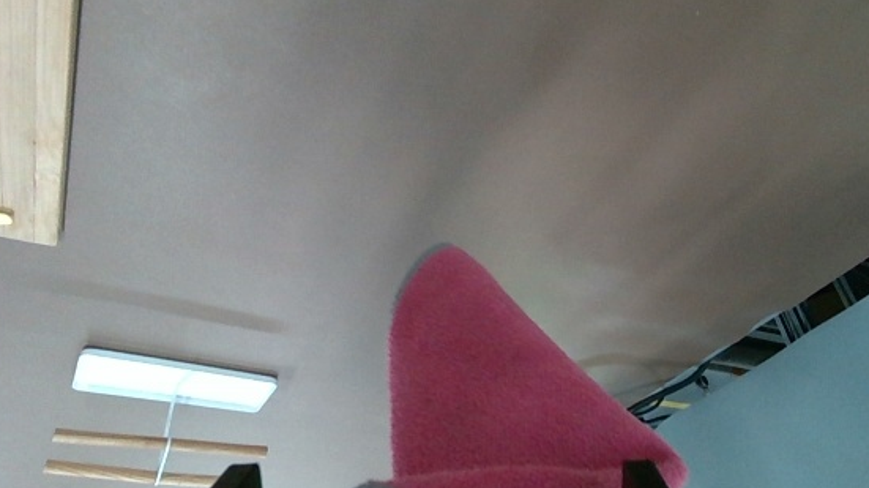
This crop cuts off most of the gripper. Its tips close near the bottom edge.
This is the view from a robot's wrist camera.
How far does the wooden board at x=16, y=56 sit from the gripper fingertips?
Approx. 437 mm
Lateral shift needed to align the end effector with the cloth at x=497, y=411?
Right 15 mm
